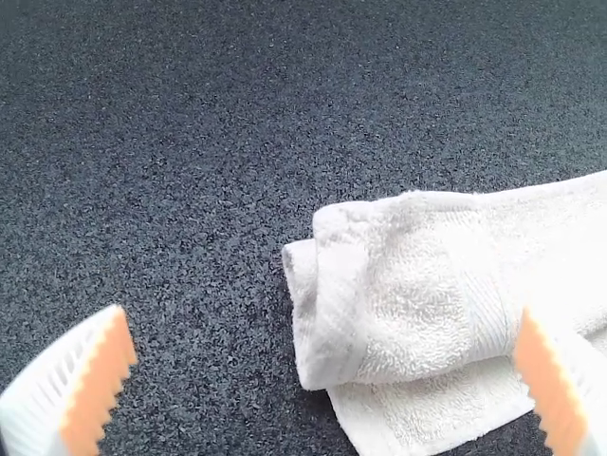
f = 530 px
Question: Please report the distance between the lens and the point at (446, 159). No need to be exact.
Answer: Seen from the camera, the point at (446, 159) lies at a depth of 28 centimeters.

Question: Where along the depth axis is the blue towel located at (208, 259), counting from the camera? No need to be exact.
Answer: I don't see a blue towel.

